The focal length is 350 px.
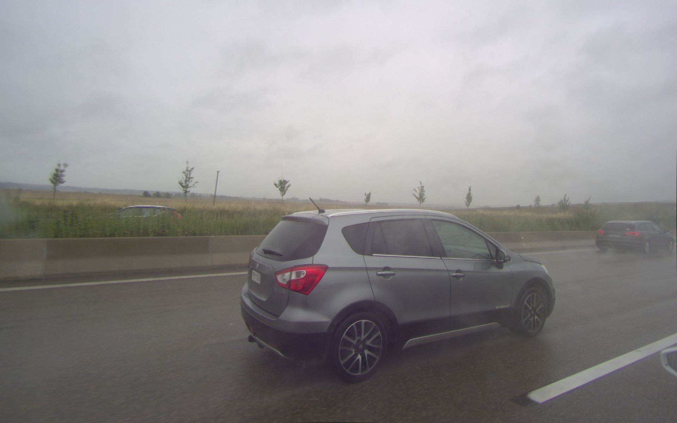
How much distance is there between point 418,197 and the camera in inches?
1833

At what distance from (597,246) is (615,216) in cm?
1157

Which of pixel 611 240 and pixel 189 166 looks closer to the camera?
pixel 611 240

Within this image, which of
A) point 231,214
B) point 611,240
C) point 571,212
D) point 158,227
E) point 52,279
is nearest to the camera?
point 52,279

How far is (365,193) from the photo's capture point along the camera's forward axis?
4226 centimetres

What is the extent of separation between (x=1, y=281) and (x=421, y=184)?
43.6 m

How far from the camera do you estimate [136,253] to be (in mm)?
8891

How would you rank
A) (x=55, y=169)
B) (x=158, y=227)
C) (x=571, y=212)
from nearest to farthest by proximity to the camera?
(x=158, y=227)
(x=571, y=212)
(x=55, y=169)

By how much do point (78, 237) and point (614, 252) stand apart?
60.8ft

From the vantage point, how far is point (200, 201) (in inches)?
1211

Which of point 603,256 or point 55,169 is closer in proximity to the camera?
point 603,256

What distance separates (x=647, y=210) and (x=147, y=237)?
3324cm

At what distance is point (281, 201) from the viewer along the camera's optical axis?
36.8 m

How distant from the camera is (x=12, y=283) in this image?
7.29 meters

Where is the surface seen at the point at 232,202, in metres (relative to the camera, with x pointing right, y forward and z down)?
(-9.86, 31.56, -0.99)

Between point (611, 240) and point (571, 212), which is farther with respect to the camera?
point (571, 212)

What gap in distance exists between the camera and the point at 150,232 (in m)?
9.20

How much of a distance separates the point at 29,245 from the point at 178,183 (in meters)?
25.4

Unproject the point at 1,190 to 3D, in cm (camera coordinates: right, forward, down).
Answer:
(-828, 848, -56)

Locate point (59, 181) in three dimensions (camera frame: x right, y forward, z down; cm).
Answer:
(-2247, 2768, -251)

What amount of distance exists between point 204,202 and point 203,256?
29.9 meters

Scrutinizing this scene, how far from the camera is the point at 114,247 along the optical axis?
27.7 ft

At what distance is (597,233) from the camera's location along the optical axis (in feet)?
48.5
